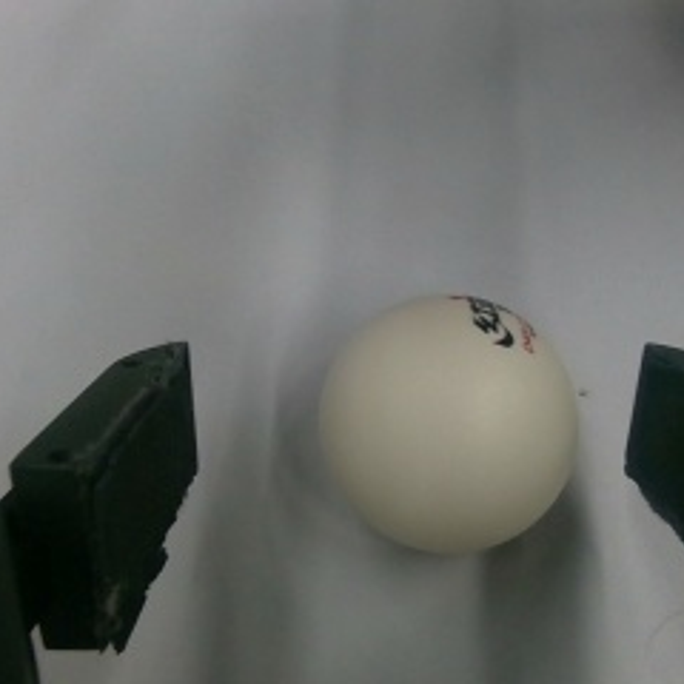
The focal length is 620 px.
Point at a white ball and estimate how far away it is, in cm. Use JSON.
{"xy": [448, 406], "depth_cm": 8.4}
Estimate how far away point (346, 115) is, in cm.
15.0
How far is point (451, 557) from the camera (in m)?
0.112
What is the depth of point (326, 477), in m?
0.117
